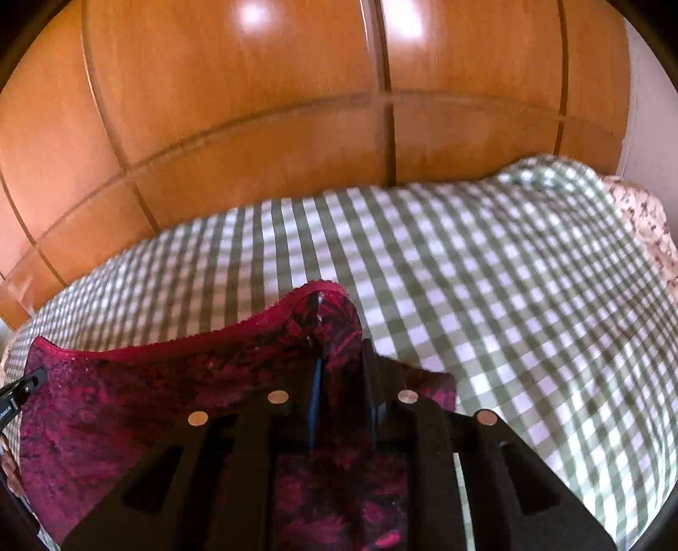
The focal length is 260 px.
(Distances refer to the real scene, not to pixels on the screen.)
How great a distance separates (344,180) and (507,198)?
0.249 metres

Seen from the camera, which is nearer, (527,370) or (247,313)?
(527,370)

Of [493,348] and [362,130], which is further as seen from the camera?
[362,130]

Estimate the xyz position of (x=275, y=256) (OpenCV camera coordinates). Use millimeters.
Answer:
(-70, -33, 283)

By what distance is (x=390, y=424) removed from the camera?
0.069 metres

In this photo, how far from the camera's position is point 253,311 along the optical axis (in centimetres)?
23.4

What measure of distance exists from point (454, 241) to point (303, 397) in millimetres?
245

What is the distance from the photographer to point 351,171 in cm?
37.0

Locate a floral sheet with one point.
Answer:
(636, 211)

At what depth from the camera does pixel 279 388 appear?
0.081m

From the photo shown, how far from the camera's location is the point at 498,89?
275 millimetres

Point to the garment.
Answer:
[148,389]

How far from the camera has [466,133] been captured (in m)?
0.336

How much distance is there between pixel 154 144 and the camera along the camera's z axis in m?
0.272

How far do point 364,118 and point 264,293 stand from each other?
277 millimetres

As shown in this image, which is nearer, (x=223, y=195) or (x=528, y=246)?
(x=528, y=246)

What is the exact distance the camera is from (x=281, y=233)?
0.307m

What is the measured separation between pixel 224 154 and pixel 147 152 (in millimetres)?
133

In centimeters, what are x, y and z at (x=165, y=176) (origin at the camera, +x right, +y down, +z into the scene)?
(-27.0, -17.1, 31.3)
